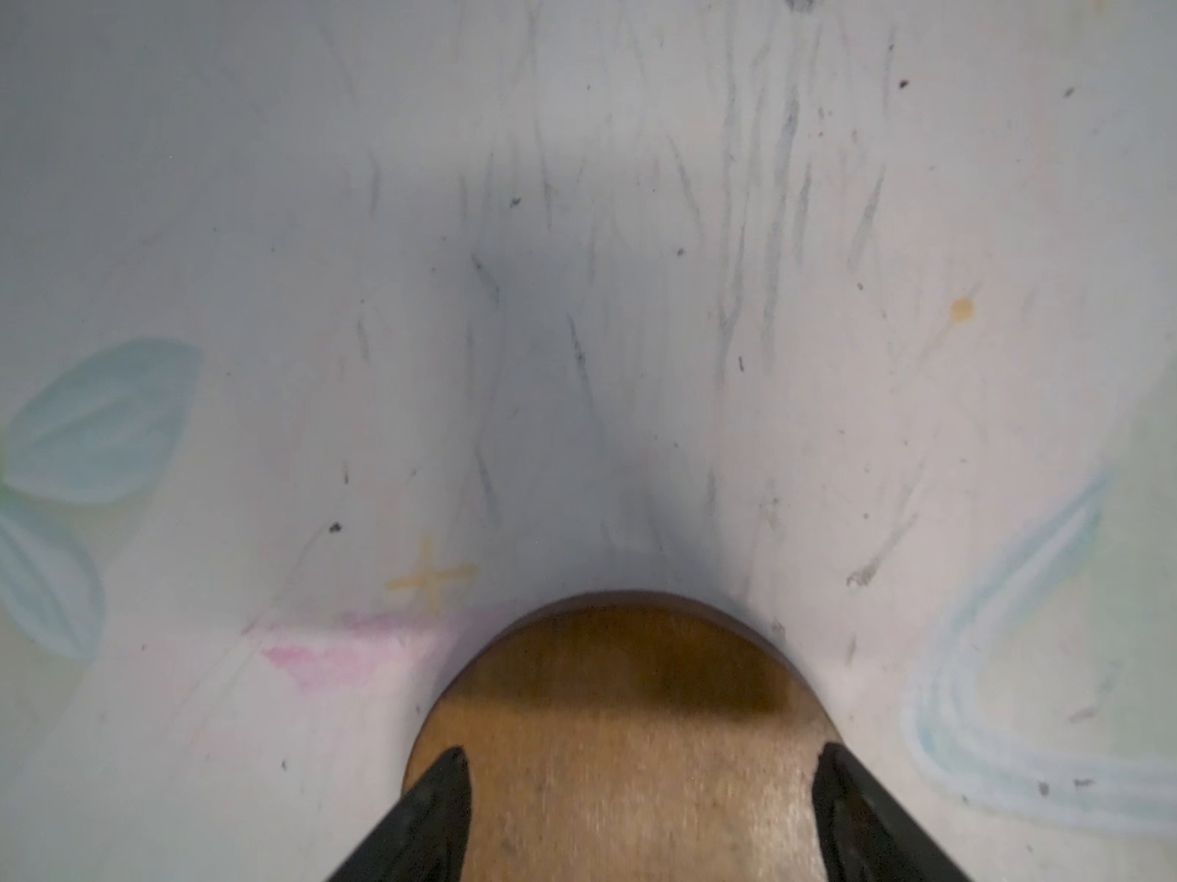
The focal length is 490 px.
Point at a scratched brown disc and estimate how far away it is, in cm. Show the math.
Pixel: (641, 733)
Opposite edges: (416, 740), (828, 740)
Apparent span = 828 - 416 = 412 px
Physical span ≈ 9.8 cm
Distance from the camera = focal length · physical span / apparent span = 490 · 9.8 / 412 = 11.7 cm
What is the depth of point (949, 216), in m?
0.110
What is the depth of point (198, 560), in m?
0.130
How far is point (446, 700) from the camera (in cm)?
12.1
